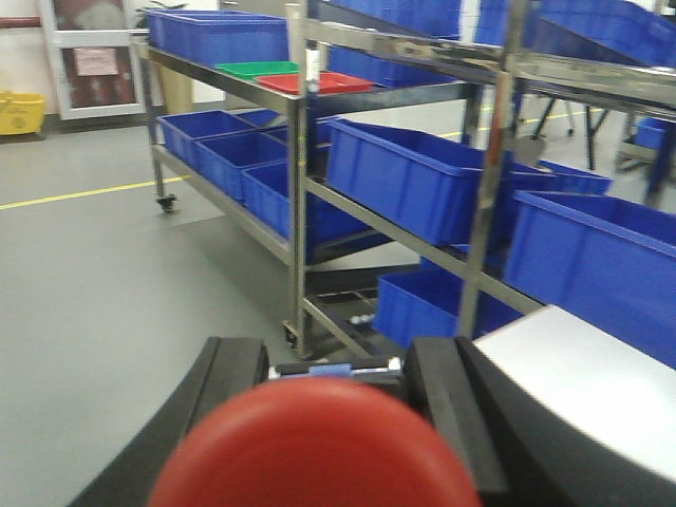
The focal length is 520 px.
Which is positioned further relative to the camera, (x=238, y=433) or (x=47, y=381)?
(x=47, y=381)

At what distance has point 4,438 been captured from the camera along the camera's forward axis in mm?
1415

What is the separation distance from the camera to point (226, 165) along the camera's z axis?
6.781ft

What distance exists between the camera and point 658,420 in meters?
0.59

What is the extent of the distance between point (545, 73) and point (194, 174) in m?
1.80

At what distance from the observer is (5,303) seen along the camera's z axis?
202.9 cm

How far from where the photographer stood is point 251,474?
69 millimetres

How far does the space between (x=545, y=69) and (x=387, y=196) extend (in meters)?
0.46

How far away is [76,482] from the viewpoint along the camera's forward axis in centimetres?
129.7

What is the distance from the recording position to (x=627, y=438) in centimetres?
56.5

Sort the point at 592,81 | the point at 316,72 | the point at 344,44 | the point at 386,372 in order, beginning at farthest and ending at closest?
the point at 316,72, the point at 344,44, the point at 592,81, the point at 386,372

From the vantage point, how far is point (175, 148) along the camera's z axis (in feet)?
8.32

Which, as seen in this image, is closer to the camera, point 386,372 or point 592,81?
point 386,372

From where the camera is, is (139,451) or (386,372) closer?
(139,451)

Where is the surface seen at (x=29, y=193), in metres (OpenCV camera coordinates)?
(-1.821, -0.255, 3.092)

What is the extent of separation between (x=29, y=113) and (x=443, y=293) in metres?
3.73

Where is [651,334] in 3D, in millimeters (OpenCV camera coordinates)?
(455, 142, 765)

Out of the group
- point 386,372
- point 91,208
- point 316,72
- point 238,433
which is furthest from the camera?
point 91,208

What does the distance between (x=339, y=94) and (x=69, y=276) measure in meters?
1.47

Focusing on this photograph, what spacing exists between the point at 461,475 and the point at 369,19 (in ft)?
4.93

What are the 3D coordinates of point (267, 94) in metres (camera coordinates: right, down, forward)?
(-0.212, -0.430, 1.573)

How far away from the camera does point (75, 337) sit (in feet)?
6.04
